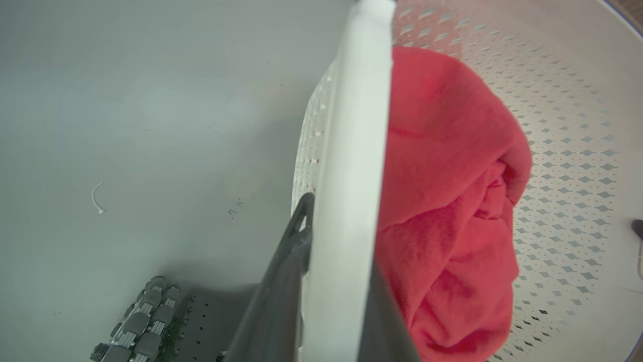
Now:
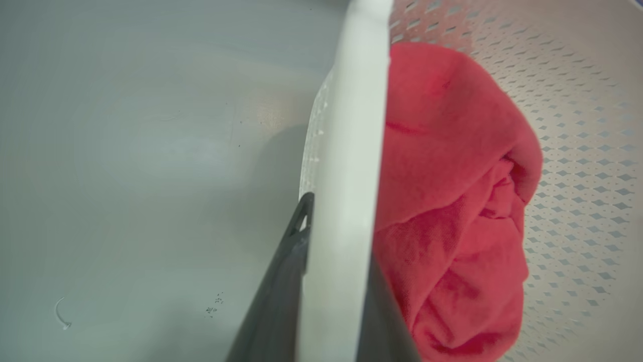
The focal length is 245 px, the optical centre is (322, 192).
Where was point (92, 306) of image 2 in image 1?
[167, 111]
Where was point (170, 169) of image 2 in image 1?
[219, 29]
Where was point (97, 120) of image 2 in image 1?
out of view
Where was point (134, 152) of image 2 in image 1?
[200, 16]
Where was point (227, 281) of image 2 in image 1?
[247, 108]
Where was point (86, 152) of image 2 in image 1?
[172, 14]
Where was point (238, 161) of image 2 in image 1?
[257, 31]
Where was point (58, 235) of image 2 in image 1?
[151, 61]
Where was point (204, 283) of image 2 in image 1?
[234, 106]
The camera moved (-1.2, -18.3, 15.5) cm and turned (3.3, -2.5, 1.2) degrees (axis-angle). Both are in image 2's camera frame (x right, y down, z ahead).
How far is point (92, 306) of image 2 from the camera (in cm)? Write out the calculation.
In image 1: (167, 111)
Lens distortion: too large to triangulate
Depth ≈ 19.0 cm
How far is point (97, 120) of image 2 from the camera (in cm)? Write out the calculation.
In image 1: out of view, so can't triangulate
Depth ≈ 17.3 cm
